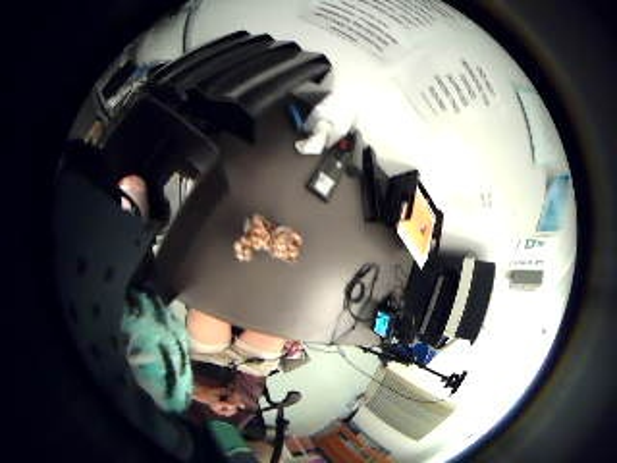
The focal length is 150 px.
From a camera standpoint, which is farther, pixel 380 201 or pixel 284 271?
pixel 380 201

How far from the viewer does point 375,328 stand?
1.688 ft

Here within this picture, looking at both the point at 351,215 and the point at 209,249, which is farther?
the point at 351,215

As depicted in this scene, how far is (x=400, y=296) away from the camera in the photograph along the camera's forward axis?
24.62 inches

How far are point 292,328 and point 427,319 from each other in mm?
860

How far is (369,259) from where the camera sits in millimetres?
541

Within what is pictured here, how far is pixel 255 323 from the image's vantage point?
34.8 cm

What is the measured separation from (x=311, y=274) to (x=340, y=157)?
0.40 m

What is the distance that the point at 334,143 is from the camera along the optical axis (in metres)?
0.48

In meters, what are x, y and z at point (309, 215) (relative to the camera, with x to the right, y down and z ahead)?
(-0.011, -0.025, 0.441)

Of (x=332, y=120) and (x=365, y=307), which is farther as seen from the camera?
(x=365, y=307)

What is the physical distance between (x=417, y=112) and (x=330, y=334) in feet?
2.60

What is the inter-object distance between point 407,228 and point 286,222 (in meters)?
0.45

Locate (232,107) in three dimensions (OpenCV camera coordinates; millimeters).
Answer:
(-119, -171, 158)

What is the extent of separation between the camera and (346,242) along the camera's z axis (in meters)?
0.50

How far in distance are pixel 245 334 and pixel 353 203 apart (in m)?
0.68

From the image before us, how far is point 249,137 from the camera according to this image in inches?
9.24

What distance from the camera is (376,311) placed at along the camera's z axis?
21.36 inches

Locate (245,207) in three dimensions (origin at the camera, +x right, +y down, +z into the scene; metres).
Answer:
(-0.177, -0.042, 0.362)

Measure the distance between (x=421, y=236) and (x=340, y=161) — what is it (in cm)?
47.9

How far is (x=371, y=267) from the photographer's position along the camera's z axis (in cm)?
51.7
